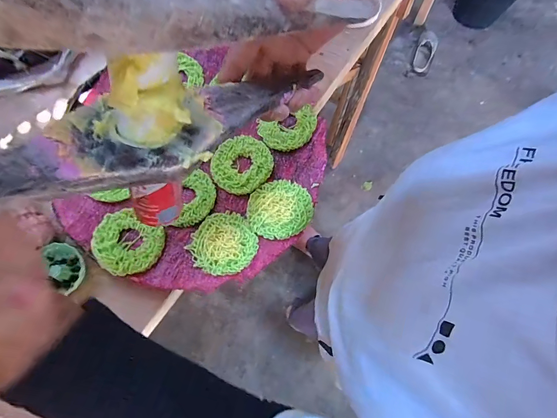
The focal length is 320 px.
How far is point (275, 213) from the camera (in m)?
0.399
